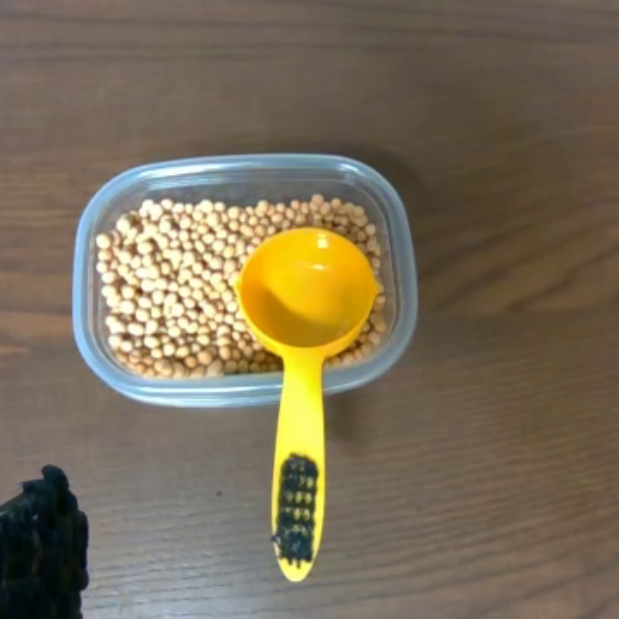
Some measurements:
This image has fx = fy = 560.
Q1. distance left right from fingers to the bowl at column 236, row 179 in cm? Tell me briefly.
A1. Should be 5.4cm left.

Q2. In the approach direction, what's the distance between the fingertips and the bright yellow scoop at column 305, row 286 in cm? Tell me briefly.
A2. Around 18.4cm forward.

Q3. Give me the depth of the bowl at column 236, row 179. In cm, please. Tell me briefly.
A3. Maybe 28.3cm.

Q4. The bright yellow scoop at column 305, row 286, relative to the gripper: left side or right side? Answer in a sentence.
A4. For the bright yellow scoop at column 305, row 286, it's left.

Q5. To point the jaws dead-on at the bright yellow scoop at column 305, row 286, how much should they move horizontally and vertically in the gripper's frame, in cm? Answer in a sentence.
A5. You'd move 1.8cm left and 3.5cm down.

